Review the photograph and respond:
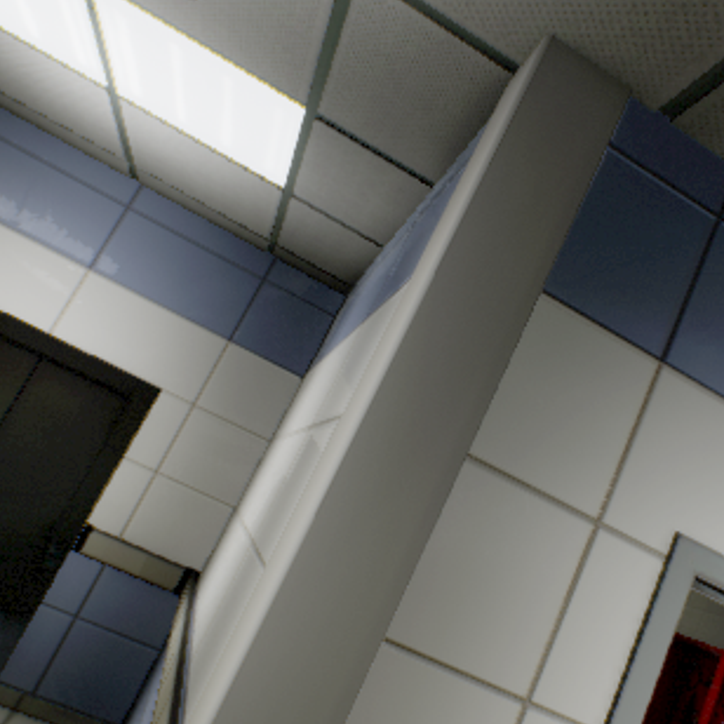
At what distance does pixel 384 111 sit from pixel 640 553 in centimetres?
190

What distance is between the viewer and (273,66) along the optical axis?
3.06m

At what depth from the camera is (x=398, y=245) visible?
11.5ft

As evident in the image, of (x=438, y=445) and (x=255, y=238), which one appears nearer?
(x=438, y=445)

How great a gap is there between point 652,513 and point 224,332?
3818 mm

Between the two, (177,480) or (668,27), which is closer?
(668,27)

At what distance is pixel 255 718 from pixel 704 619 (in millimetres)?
4306

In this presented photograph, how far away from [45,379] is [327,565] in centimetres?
395

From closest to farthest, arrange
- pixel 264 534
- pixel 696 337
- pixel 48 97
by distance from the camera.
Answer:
pixel 696 337
pixel 264 534
pixel 48 97

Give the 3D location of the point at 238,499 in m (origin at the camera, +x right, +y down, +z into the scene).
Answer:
(-0.80, 0.94, 5.23)

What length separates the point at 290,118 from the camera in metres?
3.40

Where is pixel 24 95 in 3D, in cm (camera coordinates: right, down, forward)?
(-197, -159, 483)

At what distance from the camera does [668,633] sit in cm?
194

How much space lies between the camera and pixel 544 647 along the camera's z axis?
1910mm

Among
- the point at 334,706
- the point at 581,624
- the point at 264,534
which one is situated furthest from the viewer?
the point at 264,534

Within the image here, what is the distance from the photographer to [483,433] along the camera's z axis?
195 cm

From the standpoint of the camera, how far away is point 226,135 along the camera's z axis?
390 centimetres

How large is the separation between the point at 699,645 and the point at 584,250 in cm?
360

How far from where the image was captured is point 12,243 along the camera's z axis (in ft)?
17.0

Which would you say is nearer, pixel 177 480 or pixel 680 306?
pixel 680 306

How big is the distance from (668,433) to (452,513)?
68cm

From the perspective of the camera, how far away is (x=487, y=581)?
6.25ft

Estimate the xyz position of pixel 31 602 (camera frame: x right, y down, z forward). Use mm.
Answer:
(-1995, 1493, 4901)
